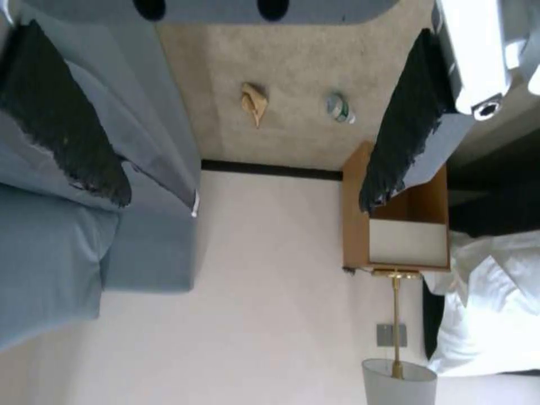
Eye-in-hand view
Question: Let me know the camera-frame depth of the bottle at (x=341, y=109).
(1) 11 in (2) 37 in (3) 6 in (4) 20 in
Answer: 2

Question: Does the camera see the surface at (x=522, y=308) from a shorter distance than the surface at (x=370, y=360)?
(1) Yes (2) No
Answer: 1

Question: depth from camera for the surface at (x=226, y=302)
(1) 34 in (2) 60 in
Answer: 2

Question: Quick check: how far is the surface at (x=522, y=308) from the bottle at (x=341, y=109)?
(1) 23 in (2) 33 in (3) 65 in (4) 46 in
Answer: 2

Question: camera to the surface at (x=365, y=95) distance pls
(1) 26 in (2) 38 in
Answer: 2

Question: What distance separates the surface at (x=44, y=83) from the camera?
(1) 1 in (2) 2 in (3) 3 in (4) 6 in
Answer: 3

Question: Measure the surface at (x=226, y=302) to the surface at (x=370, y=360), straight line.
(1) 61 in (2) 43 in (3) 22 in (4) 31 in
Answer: 4

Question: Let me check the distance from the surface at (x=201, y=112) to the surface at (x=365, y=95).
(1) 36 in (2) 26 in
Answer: 2

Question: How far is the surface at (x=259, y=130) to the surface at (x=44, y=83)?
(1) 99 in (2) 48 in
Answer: 2

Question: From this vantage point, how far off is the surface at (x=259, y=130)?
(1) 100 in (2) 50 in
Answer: 2

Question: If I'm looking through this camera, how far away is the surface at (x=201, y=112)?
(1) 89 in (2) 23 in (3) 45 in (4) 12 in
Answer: 3

